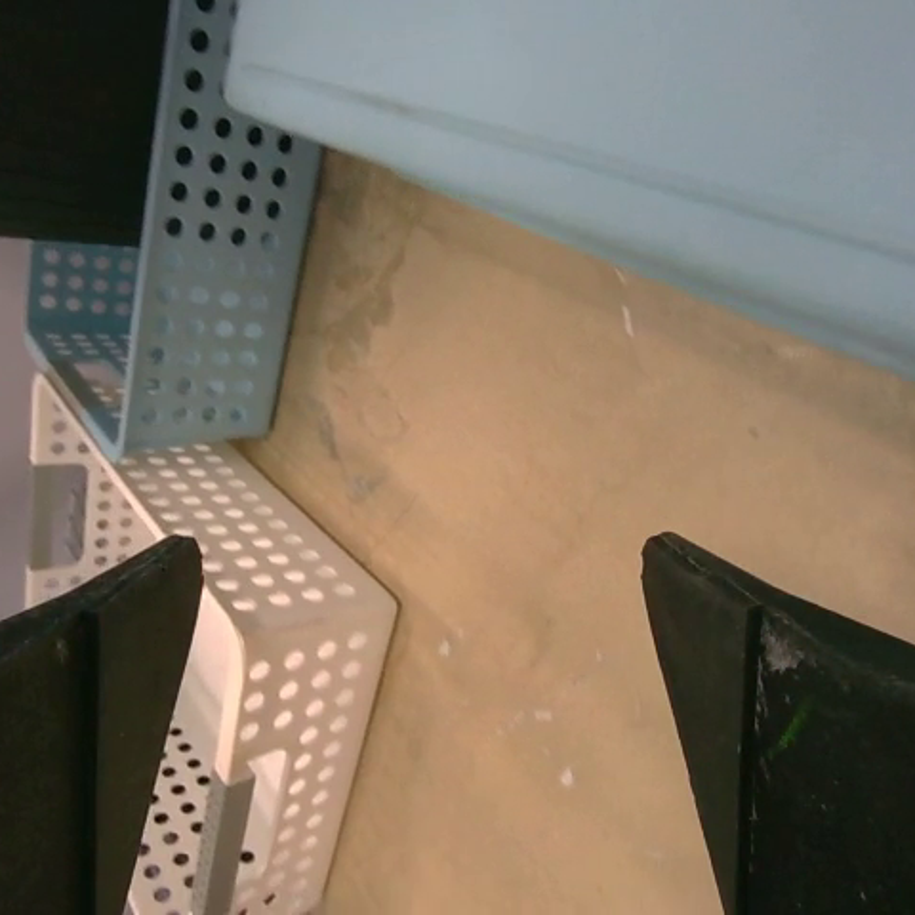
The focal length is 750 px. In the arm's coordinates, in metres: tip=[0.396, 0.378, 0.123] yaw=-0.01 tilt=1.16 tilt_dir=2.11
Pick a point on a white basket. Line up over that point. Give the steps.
White basket: at (292, 633)
Going straight down, the gripper lands at: (699, 521)
Error right in the image ≈ -0.134 m
Error up in the image ≈ -0.046 m
Image right, in the arm's axes = (cos(yaw), sin(yaw)) = (cos(-0.01), sin(-0.01)) = (1.000, -0.010)
Image up, in the arm's axes = (-sin(yaw), cos(yaw)) = (0.010, 1.000)
Move = error right × image right + error up × image up = -0.134 × (1.000, -0.010) + (-0.046) × (0.010, 1.000) = (-0.134, -0.045) m
Goal = tip + move = (0.396, 0.378) + (-0.134, -0.045) = (0.262, 0.333) m
Length of the move = √((-0.134)² + (-0.045)²) = 0.141 m
Lined up before the move (within 0.02 m)? 0.141 ≥ 0.02, so no
